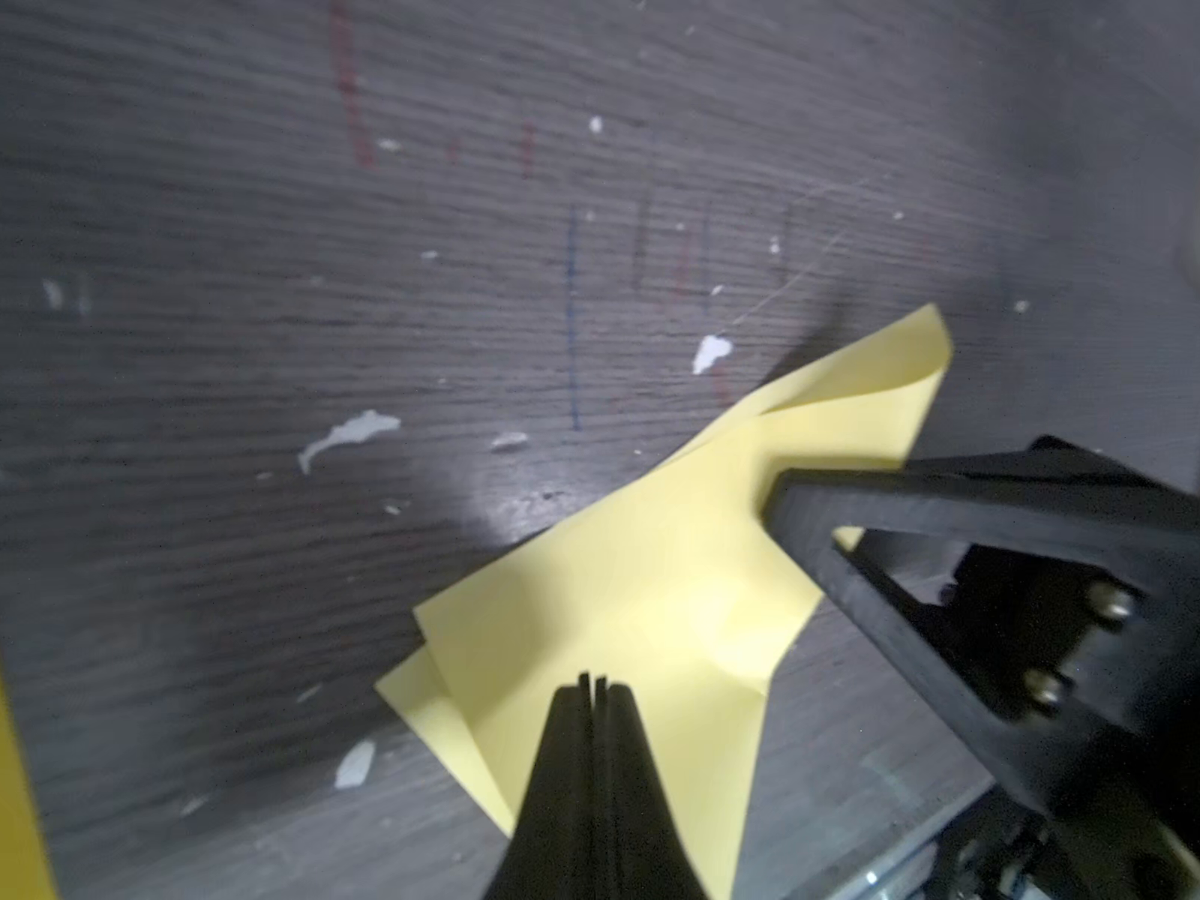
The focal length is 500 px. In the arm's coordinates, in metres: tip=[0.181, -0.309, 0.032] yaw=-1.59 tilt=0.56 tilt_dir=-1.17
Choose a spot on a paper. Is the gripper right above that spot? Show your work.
Paper: pixel (628, 591)
Where the gripper would land: (545, 664)
Gap right in the image ≈ 0.021 m
Gap up in the image ≈ 0.011 m
Image right, in the arm's axes = (cos(yaw), sin(yaw)) = (cos(-1.59), sin(-1.59)) = (-0.019, -1.000)
Image up, in the arm's axes = (-sin(yaw), cos(yaw)) = (1.000, -0.019)
Move = gap right * image right + gap up * image up = 0.021 * (-0.019, -1.000) + 0.011 * (1.000, -0.019) = (0.011, -0.021) m
Target = tip + move = (0.181, -0.309) + (0.011, -0.021) = (0.192, -0.330) m
Length of the move = sqrt(0.011^2 + (-0.021)^2) = 0.024 m
Lined up (within 0.02 m)? 0.024 >= 0.02, so no
